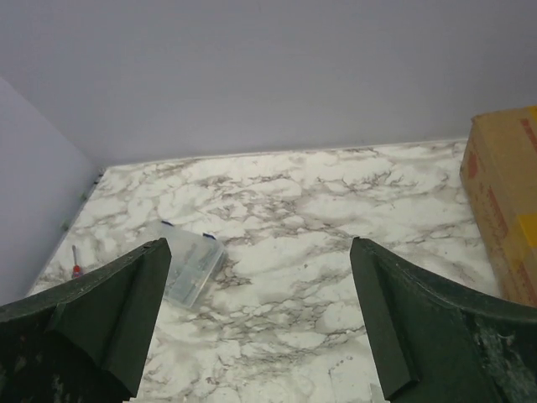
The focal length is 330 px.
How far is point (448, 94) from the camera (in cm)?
59.4
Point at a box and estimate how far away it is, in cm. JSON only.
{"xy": [498, 170], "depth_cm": 43.2}
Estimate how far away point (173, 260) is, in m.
0.66
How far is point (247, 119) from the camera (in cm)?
74.2
